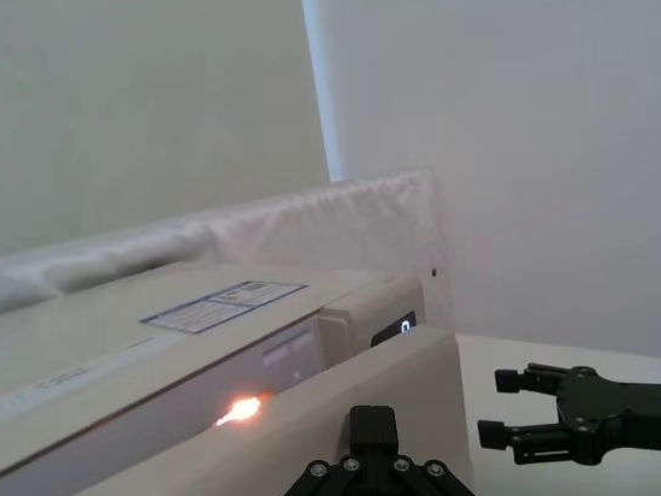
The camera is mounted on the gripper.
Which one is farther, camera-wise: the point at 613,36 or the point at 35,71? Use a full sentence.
Of the pair the point at 613,36 and the point at 35,71, the one farther out is the point at 613,36.

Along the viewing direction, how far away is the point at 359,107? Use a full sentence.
Along the camera's viewing axis, the point at 359,107 is 958 mm out.

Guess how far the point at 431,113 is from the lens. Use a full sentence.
Looking through the camera, the point at 431,113 is about 886 mm away.

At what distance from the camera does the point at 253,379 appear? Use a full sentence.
By my estimate, the point at 253,379 is 238 mm from the camera.

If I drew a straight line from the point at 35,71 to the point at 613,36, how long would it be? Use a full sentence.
The segment joining the point at 35,71 and the point at 613,36 has a length of 779 mm.

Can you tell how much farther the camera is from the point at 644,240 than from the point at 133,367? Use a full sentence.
The camera's distance to the point at 644,240 is greater than its distance to the point at 133,367 by 530 mm.

